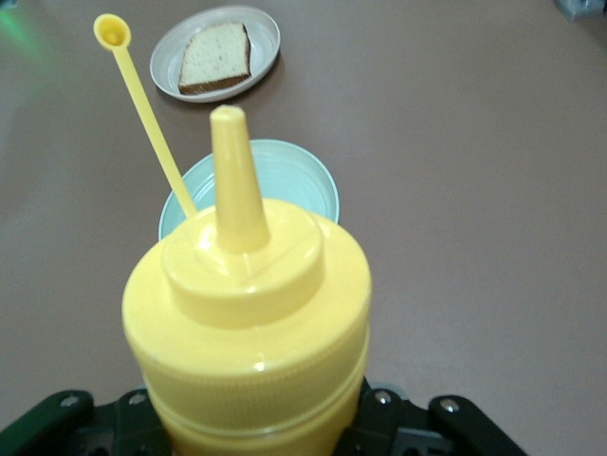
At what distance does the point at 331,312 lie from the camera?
8.0 cm

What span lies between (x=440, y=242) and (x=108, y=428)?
332mm

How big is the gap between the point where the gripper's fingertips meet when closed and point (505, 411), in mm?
232

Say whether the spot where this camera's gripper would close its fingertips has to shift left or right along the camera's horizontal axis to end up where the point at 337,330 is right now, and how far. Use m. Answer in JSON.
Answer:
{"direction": "right", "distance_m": 0.017}

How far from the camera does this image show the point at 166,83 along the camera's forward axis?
53.5 centimetres

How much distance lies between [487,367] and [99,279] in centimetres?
40.6

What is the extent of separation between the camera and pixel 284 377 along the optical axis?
73 mm

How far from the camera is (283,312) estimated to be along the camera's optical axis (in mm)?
78

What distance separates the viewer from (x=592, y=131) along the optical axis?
15.79 inches

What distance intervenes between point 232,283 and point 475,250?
0.338 metres

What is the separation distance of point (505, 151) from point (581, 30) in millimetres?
228

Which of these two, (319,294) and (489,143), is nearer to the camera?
(319,294)

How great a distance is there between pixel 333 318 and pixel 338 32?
1.856ft

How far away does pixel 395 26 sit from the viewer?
0.534 metres

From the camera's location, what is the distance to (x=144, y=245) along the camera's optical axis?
424 millimetres

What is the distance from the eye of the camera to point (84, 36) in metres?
0.652

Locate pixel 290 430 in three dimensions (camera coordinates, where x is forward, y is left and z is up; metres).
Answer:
(0.084, 0.003, -0.046)

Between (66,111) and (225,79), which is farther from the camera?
(66,111)

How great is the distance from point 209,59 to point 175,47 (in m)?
0.074

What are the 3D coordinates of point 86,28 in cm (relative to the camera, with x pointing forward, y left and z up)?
(66.5, 40.1, 36.8)

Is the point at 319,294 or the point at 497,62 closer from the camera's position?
the point at 319,294

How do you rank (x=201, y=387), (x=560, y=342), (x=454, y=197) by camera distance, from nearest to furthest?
(x=201, y=387), (x=560, y=342), (x=454, y=197)

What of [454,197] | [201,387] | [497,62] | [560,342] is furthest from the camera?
[497,62]

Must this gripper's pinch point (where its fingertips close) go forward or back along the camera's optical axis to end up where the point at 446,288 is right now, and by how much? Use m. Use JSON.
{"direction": "forward", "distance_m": 0.183}

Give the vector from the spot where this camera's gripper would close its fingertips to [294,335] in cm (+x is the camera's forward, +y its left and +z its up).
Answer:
(-8.8, -0.8, 3.8)

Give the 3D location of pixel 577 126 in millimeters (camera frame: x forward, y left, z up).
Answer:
(407, -304, 115)

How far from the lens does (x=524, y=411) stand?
0.955ft
